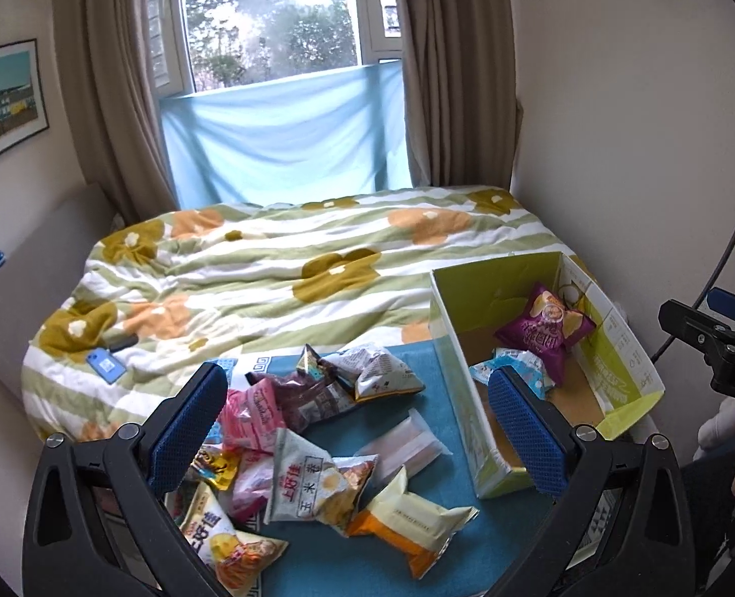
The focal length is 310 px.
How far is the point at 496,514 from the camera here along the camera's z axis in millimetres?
304

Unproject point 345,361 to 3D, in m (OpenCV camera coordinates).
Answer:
(-0.031, 0.089, 0.432)

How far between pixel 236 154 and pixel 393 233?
0.947 meters

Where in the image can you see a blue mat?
(374, 569)

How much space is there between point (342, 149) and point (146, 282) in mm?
1107

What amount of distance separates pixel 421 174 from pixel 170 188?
4.175 ft

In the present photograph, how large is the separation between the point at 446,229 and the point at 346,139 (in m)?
0.736

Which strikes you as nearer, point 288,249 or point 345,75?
point 288,249

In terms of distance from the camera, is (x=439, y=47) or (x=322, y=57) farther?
(x=322, y=57)

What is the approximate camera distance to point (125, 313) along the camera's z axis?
2.724 ft

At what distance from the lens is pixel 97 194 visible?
3.564 feet

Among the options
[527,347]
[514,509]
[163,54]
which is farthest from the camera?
[163,54]

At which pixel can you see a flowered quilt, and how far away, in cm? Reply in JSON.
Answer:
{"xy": [284, 272], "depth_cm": 101.0}

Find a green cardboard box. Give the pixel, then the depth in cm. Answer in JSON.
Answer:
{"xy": [465, 373], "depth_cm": 33.4}

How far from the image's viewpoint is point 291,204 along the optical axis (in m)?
1.453

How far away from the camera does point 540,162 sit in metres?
1.119

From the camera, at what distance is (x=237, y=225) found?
120.5cm

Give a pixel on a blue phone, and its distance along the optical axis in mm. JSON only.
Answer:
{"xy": [105, 366], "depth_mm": 693}

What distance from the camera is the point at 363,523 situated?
0.940ft

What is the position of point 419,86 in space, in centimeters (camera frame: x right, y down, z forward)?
(23.1, -89.6, 108.5)

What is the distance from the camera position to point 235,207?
1331 millimetres
